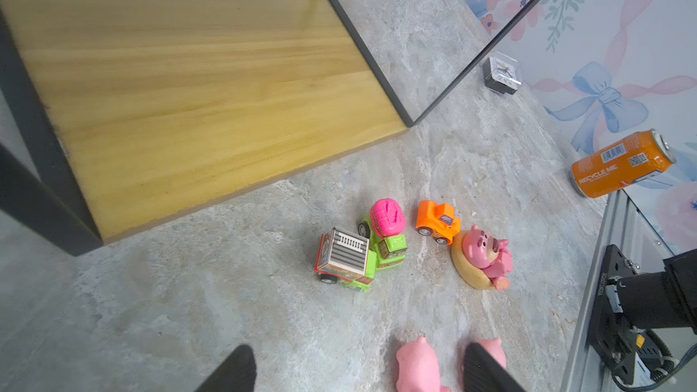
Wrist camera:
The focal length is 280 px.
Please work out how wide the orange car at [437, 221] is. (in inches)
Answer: The orange car at [437, 221] is approximately 1.8 in in width.
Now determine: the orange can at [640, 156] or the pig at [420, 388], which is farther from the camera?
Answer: Between the orange can at [640, 156] and the pig at [420, 388], the greater distance from the camera belongs to the orange can.
